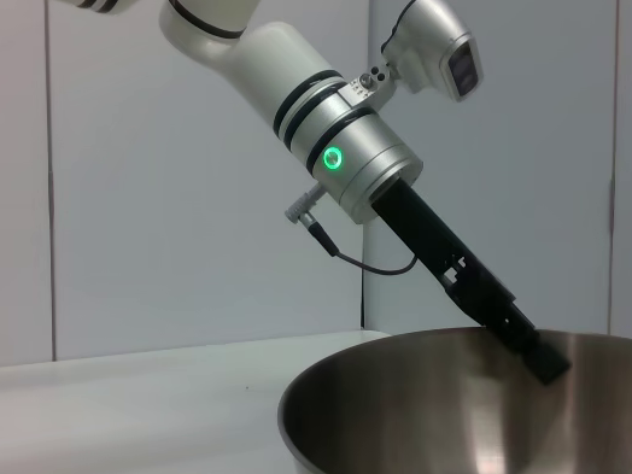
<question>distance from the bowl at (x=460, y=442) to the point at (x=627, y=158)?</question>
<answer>37.7 cm</answer>
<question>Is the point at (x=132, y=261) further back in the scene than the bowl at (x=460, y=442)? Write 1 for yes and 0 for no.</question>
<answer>1</answer>
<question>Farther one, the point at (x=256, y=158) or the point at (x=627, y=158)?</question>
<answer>the point at (x=256, y=158)</answer>
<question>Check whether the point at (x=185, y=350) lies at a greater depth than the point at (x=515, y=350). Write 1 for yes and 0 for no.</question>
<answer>1</answer>
